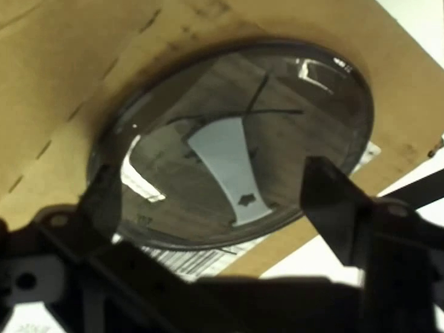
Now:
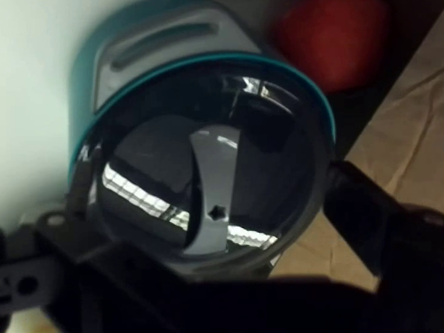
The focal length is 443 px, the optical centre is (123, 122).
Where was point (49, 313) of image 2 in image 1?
on the gripper
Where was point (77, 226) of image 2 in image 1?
on the gripper
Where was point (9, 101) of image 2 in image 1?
out of view
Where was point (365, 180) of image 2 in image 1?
on the gripper
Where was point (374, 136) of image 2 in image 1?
out of view
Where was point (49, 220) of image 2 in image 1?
on the gripper
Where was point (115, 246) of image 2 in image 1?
on the gripper
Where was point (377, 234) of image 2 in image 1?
on the gripper
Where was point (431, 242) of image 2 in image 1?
on the gripper
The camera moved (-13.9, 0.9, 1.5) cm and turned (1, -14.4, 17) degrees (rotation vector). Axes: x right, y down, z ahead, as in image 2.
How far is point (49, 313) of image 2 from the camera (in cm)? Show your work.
Match in image 1: it moves with the camera, so can't triangulate
Depth ≈ 11.5 cm
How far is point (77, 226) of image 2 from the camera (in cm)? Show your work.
Match in image 1: it moves with the camera, so can't triangulate
Depth ≈ 11.4 cm
